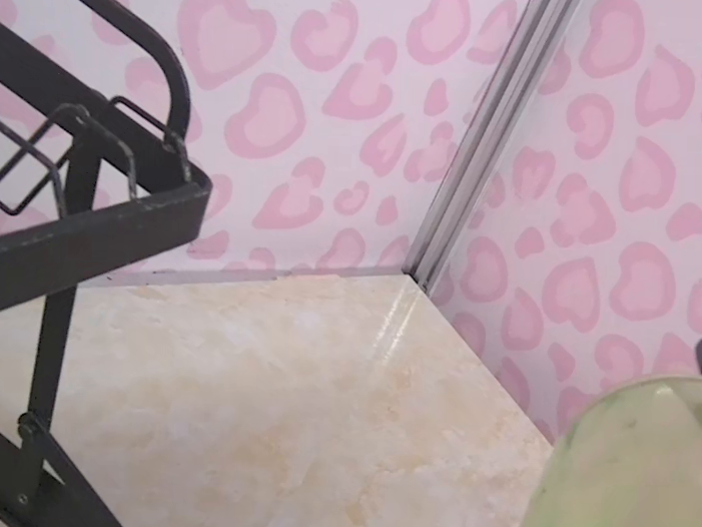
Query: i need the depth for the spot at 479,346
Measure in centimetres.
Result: 77.0 cm
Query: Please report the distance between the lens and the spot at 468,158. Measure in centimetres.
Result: 73.7 cm
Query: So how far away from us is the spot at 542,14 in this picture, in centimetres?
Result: 66.2 cm
